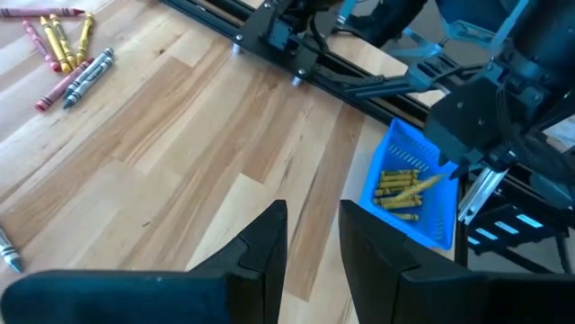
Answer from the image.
Is the straight-line separation between the grey crayon @ (75,97) and the gripper's fingertips more than 20 cm?
a: No
b: Yes
b
Which direction, right or left, takes the gripper closer to the yellow crayon @ (47,26)?
a: right
b: left
b
Picture-wise, does getting the pink crayon @ (47,102) to the yellow crayon @ (47,26) require moving it down or up?
a: down
b: up
b
right or left: gripper position relative to the pink crayon @ (47,102) in the photo?
a: right
b: left
a
